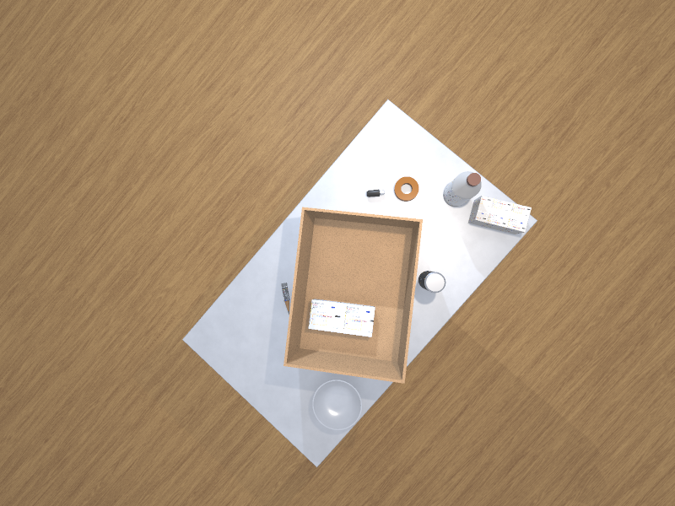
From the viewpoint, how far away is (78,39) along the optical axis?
214.6 cm

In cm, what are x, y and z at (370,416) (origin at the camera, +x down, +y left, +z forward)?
(84.9, -17.3, 193.0)

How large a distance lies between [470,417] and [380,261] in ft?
4.163

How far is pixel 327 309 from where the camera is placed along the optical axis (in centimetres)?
104.7

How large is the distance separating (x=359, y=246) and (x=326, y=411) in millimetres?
484

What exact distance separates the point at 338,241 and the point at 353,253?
0.055 meters

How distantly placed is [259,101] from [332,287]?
1392 mm

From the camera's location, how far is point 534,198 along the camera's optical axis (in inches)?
74.07

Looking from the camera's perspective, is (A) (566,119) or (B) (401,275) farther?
(A) (566,119)

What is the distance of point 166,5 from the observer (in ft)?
6.889

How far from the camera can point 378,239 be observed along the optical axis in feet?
3.534

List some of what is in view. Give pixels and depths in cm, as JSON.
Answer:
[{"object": "can", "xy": [432, 281], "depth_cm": 93.1}, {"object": "bowl", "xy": [337, 405], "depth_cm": 107.5}, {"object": "box", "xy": [342, 317], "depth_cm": 104.2}]

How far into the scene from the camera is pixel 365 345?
1.072 m

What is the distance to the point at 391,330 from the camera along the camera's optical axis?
42.00 inches

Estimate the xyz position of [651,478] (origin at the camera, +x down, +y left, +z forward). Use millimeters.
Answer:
(1092, -1520, 1795)

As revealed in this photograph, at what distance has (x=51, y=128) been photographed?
7.044 ft

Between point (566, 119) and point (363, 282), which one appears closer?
point (363, 282)

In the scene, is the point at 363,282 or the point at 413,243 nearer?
the point at 413,243
